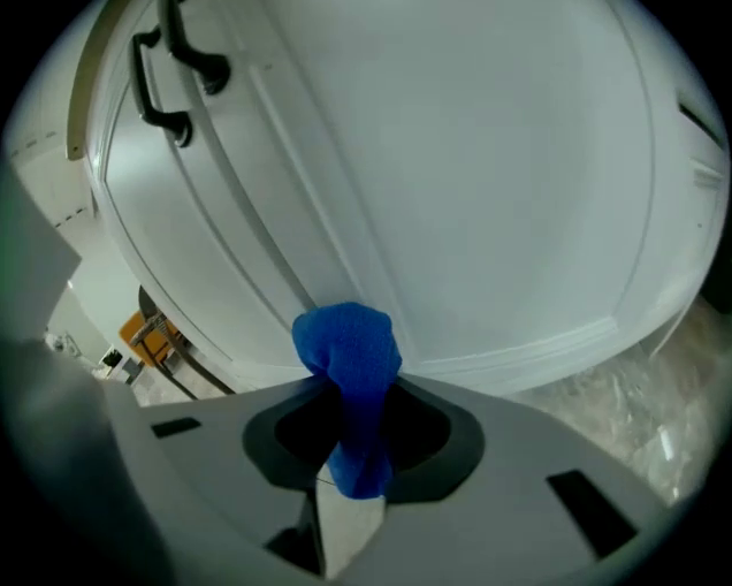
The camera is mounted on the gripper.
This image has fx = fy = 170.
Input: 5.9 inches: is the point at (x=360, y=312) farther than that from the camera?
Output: Nope.
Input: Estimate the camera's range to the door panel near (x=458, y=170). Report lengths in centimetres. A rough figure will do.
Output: Depth: 6 centimetres.
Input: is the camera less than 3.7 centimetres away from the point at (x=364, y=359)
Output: Nope.
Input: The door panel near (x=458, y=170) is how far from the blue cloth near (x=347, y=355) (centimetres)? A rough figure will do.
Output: I'd say 10 centimetres.
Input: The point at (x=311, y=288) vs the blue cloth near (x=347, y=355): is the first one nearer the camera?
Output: Nope.
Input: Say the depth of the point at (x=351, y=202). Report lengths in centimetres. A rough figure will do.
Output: 7 centimetres from the camera.
